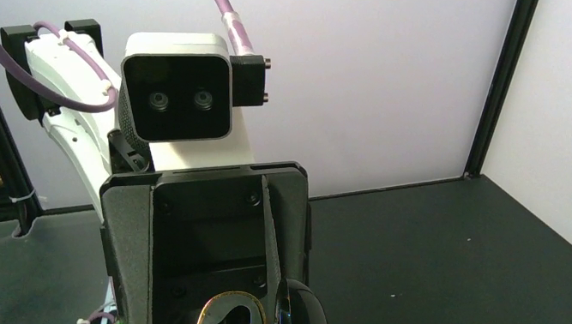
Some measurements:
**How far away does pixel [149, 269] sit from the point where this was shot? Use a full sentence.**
From the lens, pixel [149, 269] is about 5.7 in away.

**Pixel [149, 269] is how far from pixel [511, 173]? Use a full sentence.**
A straight line from pixel [511, 173] to pixel [149, 269] would be 36.0 in long.

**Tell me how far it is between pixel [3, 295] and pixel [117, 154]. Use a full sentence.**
The estimated distance from pixel [117, 154] to pixel [3, 295] is 17.5 in.

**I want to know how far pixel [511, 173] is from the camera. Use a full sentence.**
Pixel [511, 173] is at a depth of 33.3 in.

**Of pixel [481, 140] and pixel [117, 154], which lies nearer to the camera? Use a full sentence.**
From the camera's viewpoint, the closer of pixel [481, 140] and pixel [117, 154] is pixel [117, 154].

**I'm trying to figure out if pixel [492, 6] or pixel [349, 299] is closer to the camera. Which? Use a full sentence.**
Comparing how far pixel [492, 6] and pixel [349, 299] are from the camera, the nearer is pixel [349, 299].

